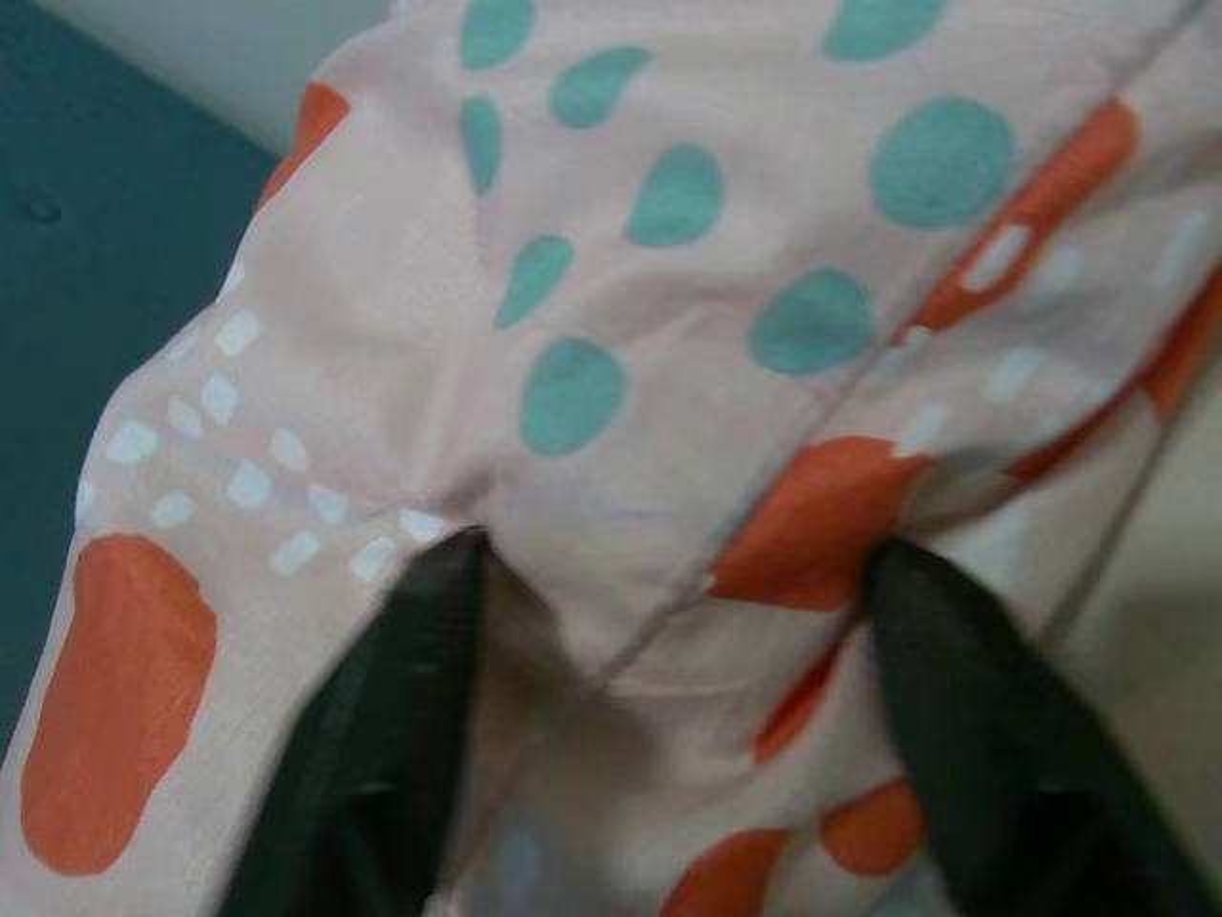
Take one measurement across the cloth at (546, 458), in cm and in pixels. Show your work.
Real size ≈ 16.7 cm
Opposite edges: (90, 458), (1150, 458)
Apparent size = 1150 − 90 = 1060 px
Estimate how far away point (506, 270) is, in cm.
10.8
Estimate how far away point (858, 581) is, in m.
0.096
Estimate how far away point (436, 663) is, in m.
0.082
